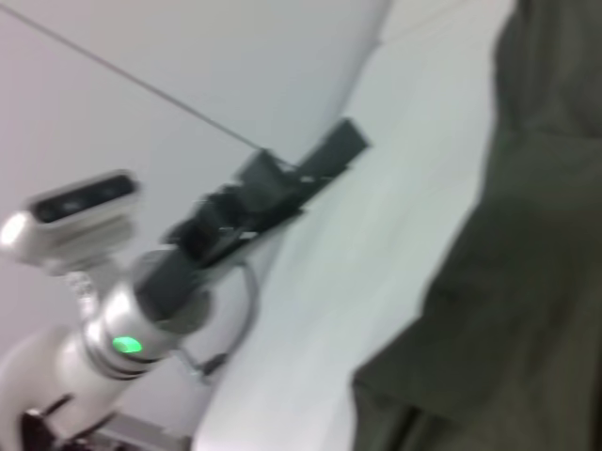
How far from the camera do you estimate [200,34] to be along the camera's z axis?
77.8 centimetres

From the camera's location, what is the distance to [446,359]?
0.368 m

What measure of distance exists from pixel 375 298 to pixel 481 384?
0.591ft

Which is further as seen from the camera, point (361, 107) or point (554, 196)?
point (361, 107)

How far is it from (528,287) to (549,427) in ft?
0.266

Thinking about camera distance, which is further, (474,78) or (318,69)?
(318,69)

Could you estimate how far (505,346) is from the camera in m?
0.333

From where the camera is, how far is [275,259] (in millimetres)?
813

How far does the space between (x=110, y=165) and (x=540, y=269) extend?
0.589m

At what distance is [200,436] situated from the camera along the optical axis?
30.71 inches

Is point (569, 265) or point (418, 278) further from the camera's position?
point (418, 278)

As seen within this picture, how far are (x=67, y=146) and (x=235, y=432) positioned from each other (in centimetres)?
41.6

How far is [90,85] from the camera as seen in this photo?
0.737 metres

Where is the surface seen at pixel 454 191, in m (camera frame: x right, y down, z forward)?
(0.123, -0.031, 0.472)

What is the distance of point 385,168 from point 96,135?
0.386 metres

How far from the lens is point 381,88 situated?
72.2 centimetres

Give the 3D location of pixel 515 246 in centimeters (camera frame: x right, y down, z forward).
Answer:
(13.0, 1.1, 35.7)

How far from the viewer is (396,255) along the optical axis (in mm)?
511

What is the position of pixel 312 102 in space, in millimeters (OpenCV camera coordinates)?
(10, -187, 847)

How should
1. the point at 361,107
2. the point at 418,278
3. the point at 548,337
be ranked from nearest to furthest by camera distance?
the point at 548,337
the point at 418,278
the point at 361,107

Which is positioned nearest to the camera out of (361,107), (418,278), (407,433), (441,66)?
(407,433)

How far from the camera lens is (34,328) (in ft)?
2.460

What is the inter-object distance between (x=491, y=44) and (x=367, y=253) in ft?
0.734
